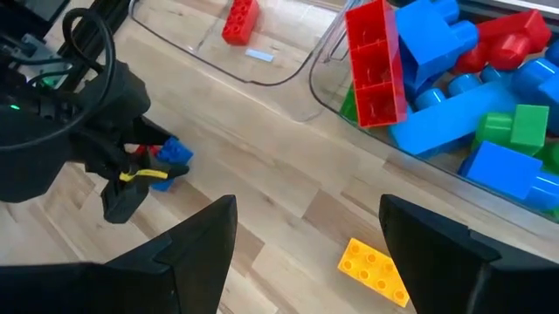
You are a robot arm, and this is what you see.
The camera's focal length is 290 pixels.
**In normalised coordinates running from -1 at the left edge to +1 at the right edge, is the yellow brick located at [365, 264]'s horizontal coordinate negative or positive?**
positive

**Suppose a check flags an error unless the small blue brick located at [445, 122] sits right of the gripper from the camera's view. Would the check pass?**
yes

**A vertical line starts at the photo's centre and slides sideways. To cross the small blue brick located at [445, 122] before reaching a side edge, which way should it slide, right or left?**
right

